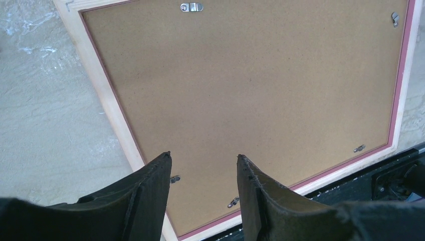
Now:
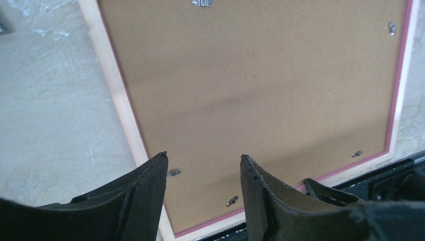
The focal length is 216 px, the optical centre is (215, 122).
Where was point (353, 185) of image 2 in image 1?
[355, 178]
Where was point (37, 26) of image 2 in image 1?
[22, 44]
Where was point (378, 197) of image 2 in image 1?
[381, 188]
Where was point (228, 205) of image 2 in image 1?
[229, 206]
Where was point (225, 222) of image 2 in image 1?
[227, 222]
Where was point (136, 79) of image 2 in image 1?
[128, 91]
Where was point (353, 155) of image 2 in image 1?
[355, 151]
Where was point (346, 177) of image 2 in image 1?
[348, 172]
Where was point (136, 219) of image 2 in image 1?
on the gripper
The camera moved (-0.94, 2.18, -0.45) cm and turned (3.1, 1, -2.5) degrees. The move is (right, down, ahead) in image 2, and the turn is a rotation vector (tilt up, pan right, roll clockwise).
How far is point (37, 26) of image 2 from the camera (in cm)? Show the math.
In image 1: (22, 44)
Lens distortion: small
With the camera's turn undone = (22, 44) rotated by (-3.1, -1, 2.5) degrees = (22, 48)
Parallax in y = 48 − 26 = 22 px
Pixels from centre = 48 − 122 = -74 px
Depth = (focal length × move down − pixels from centre × move ahead) ÷ parallax = (216 × 2.18 − (-74) × (-0.45)) ÷ 22 = (470.88 − 33.3) ÷ 22 = 437.58 ÷ 22 = 19.9 cm
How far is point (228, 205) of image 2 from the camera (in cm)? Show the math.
In image 1: (229, 206)
Lens distortion: small
With the camera's turn undone = (229, 206) rotated by (-3.1, -1, 2.5) degrees = (221, 220)
Parallax in y = 220 − 205 = 15 px
Pixels from centre = 220 − 122 = 98 px
Depth = (focal length × move down − pixels from centre × move ahead) ÷ parallax = (216 × 2.18 − 98 × (-0.45)) ÷ 15 = (470.88 − (-44.1)) ÷ 15 = 514.98 ÷ 15 = 34.3 cm
